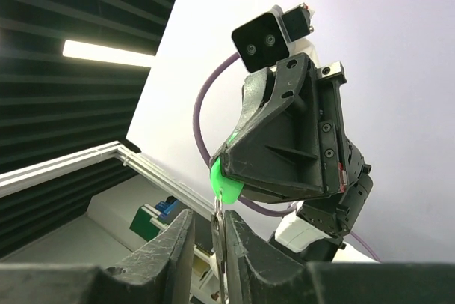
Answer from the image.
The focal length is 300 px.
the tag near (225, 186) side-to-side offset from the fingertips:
8 millimetres right
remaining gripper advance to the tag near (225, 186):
8 millimetres
